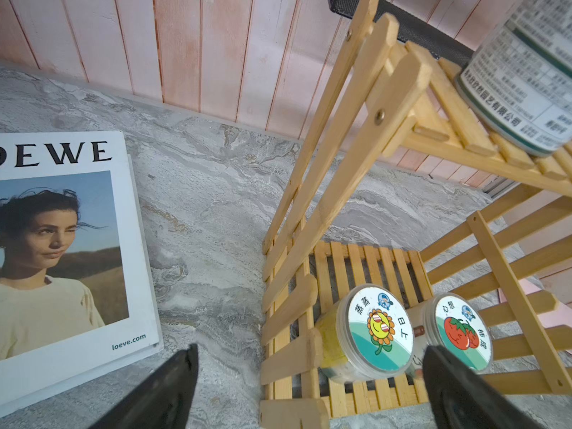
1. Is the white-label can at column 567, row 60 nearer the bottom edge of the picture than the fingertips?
no
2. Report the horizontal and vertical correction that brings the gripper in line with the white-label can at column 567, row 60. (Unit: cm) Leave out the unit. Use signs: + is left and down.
-11.3, -9.9
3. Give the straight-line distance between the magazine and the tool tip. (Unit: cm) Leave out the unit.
24.5
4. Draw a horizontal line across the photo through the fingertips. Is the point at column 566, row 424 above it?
no
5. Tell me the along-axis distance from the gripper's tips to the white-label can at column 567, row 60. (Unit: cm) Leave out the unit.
6.1
